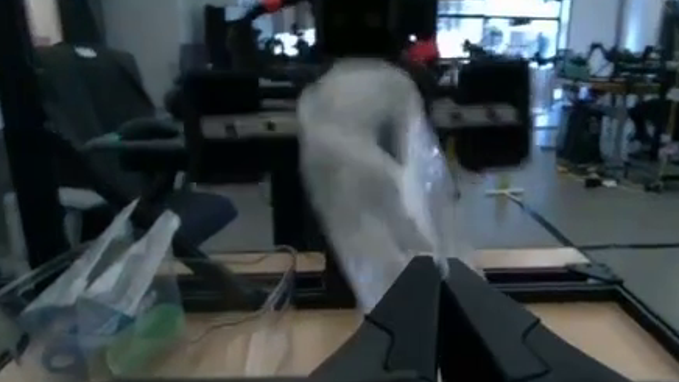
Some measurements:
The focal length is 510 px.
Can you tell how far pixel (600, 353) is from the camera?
54.4 cm
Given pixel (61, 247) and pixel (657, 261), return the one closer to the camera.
pixel (61, 247)
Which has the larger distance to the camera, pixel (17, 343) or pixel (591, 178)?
pixel (591, 178)
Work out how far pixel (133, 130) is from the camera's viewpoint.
108.0 cm
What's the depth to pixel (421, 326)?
7.1 cm
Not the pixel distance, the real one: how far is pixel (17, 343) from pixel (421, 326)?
52.3 cm
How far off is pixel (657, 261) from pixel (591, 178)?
167.4 cm
